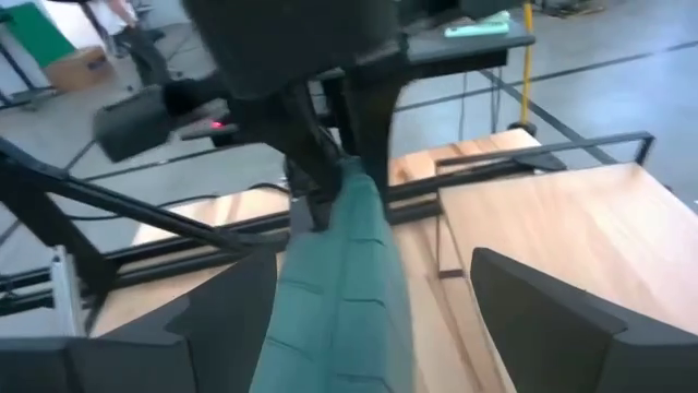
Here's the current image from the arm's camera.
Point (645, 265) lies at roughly 10.3 in from the camera.
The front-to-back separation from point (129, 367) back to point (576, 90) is 96.5 in.
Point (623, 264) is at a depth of 10.4 in.
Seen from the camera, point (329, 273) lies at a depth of 5.5 in.
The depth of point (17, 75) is 175.7 in.
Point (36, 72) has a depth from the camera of 177.5 in.
